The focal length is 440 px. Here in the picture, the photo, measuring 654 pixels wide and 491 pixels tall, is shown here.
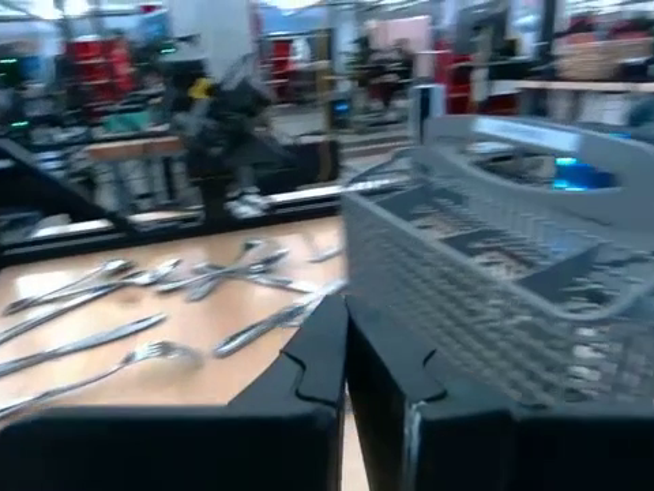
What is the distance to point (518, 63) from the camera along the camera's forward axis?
3.55m

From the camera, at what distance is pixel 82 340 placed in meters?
0.46

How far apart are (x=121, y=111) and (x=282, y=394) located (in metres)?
2.33

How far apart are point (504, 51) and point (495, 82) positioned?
25.9 centimetres

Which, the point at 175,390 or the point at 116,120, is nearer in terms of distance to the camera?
the point at 175,390

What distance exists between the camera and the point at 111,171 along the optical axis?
193.8 centimetres

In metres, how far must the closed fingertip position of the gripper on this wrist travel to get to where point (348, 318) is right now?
0.02

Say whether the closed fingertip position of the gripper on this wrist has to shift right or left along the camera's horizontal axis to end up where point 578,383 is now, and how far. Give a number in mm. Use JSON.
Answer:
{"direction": "right", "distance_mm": 130}

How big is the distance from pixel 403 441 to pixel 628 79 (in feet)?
11.56

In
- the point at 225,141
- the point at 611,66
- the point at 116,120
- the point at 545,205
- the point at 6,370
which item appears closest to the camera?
the point at 545,205

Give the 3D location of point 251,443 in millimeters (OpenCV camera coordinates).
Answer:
(-6, 15, 34)

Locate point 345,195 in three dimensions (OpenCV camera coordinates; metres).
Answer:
(0.019, -0.053, 0.478)

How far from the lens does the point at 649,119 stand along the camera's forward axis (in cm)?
287.2

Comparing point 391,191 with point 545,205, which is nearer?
point 545,205

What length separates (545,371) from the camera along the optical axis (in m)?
0.25

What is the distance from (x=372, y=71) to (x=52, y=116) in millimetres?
3523

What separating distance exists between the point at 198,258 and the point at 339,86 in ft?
14.92

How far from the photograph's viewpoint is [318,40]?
4708mm

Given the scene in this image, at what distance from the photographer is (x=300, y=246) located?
2.227 ft

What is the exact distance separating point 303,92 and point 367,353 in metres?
5.06

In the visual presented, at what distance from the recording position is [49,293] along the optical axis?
1.875 ft

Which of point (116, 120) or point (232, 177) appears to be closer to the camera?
point (232, 177)

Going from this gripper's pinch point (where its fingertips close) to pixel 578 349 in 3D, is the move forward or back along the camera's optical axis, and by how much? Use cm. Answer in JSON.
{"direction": "forward", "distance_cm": 12.6}

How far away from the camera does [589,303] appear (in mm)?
297

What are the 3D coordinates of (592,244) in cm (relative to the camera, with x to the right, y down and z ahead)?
(17.9, -0.1, 30.9)

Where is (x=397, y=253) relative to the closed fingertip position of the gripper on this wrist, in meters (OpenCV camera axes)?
(0.056, -0.012, 0.283)

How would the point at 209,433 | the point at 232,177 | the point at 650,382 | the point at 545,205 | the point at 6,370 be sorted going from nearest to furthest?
the point at 209,433 < the point at 650,382 < the point at 545,205 < the point at 6,370 < the point at 232,177
